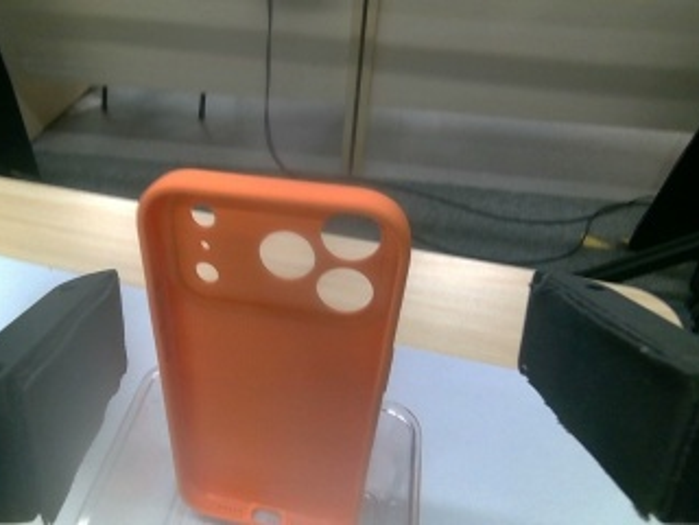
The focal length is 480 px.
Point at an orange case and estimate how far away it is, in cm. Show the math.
Position in the image: (276, 359)
Edges: (155, 339), (390, 364)
Apparent span = √((390 - 155)² + (364 - 339)²) = 236 px
Real span ≈ 7.6 cm
Depth = focal length × real span / apparent span = 480 × 7.6 / 236 = 15.5 cm
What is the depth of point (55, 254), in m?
0.359
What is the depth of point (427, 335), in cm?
29.7
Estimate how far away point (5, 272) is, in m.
0.316
